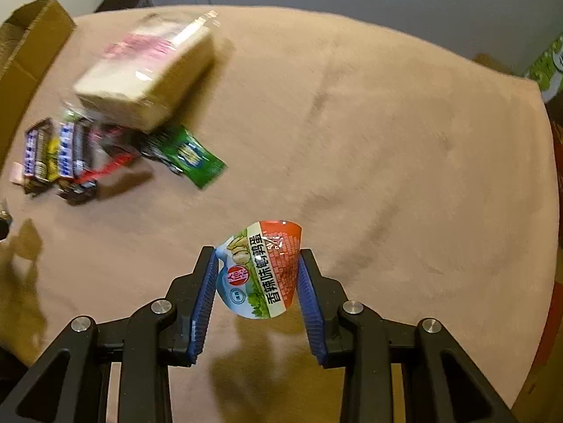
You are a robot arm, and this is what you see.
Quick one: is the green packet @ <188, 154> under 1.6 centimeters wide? No
